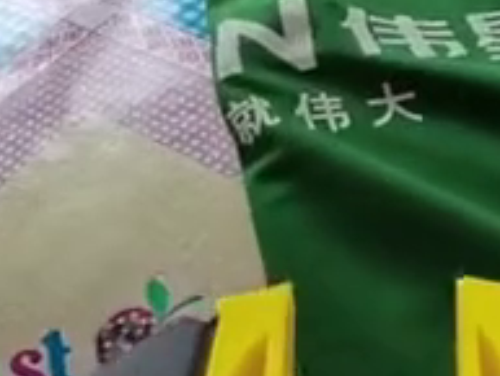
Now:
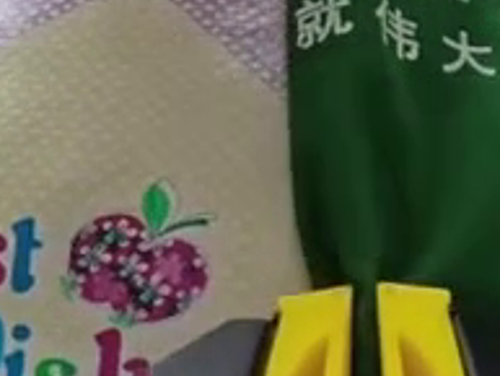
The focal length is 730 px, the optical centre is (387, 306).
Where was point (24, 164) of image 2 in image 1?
[37, 288]
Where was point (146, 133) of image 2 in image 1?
[132, 239]
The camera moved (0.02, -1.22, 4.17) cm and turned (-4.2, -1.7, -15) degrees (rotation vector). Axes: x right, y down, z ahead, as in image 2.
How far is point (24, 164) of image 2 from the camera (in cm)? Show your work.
Match in image 1: (37, 288)
Lens distortion: too large to triangulate
Depth ≈ 20.2 cm
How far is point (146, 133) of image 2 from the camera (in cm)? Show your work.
Match in image 1: (132, 239)
Lens distortion: too large to triangulate
Depth ≈ 21.1 cm
